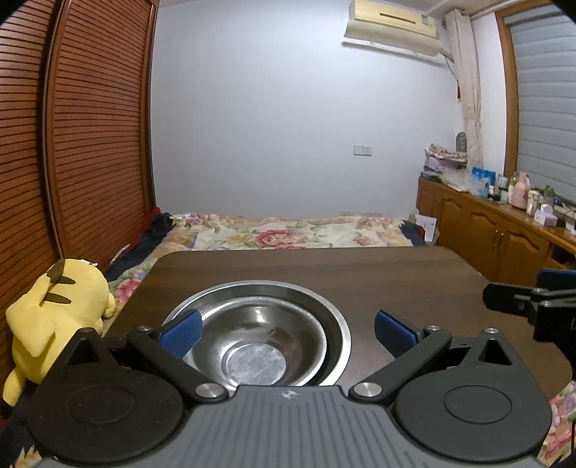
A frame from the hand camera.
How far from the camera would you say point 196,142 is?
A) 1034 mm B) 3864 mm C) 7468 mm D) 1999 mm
D)
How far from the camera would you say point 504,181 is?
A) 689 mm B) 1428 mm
B)
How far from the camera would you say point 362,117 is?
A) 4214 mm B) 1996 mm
B)
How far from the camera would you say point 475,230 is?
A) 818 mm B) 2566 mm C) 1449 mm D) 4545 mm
C)
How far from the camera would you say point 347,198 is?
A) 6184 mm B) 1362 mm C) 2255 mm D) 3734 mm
C)
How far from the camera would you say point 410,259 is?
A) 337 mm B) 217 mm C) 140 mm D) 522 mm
D)
